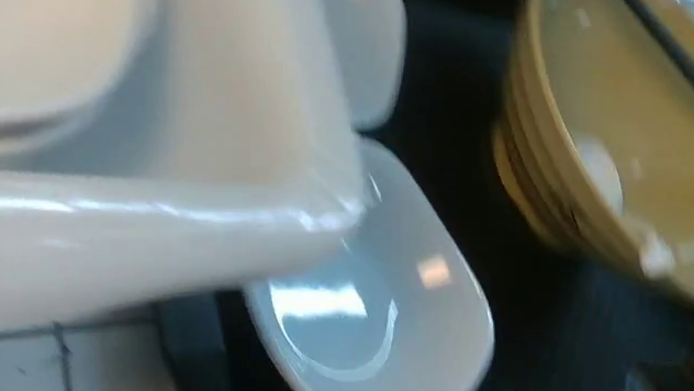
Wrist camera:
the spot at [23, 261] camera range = 19.2cm
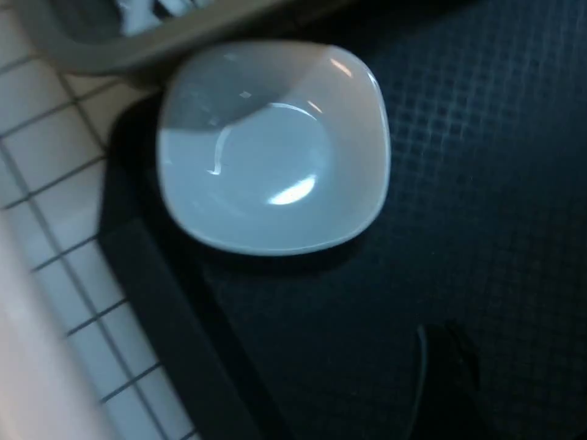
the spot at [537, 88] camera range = 35.8cm
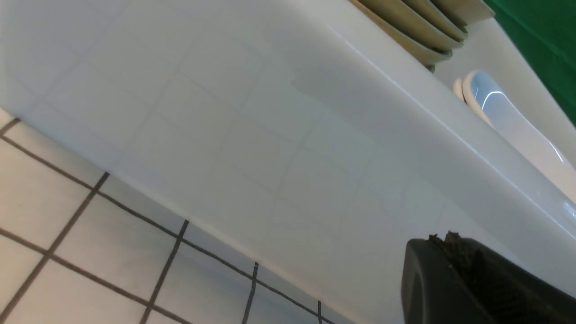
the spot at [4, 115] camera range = 20.4cm
